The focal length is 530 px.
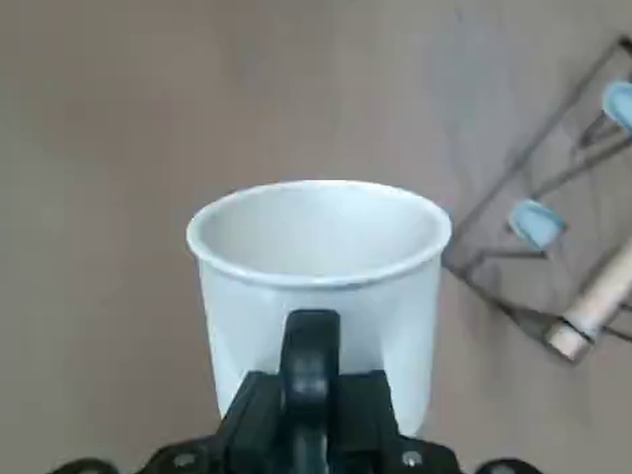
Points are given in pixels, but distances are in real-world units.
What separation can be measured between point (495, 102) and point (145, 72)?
30.3 centimetres

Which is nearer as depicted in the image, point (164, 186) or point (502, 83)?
point (502, 83)

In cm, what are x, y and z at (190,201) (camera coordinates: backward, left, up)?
(-45.9, 10.7, 3.1)

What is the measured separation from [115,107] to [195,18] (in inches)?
4.18

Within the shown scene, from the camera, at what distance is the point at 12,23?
19.53 inches

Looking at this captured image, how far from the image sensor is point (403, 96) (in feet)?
1.417

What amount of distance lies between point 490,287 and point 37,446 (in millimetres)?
414

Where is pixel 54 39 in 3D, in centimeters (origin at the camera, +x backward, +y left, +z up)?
(-48.8, 23.6, 17.9)

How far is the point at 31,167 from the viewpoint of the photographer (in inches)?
19.17

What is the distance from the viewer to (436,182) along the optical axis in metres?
0.424

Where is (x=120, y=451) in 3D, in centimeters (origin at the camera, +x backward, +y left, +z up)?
(-46.1, 16.8, -18.5)

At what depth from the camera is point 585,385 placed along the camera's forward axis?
0.398 meters

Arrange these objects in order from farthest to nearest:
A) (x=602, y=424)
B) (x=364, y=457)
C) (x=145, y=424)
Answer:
(x=145, y=424)
(x=602, y=424)
(x=364, y=457)

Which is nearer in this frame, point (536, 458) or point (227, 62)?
point (536, 458)

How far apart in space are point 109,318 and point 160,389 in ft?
0.251

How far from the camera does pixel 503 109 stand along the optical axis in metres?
0.417

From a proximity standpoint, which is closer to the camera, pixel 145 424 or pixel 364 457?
pixel 364 457

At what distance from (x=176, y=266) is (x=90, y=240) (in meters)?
0.084

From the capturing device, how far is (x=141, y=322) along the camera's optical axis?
46.3 cm

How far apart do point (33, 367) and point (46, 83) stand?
0.838 feet

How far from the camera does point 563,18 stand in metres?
0.412

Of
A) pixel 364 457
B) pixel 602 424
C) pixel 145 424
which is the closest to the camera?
pixel 364 457

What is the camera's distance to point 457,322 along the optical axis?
0.417m
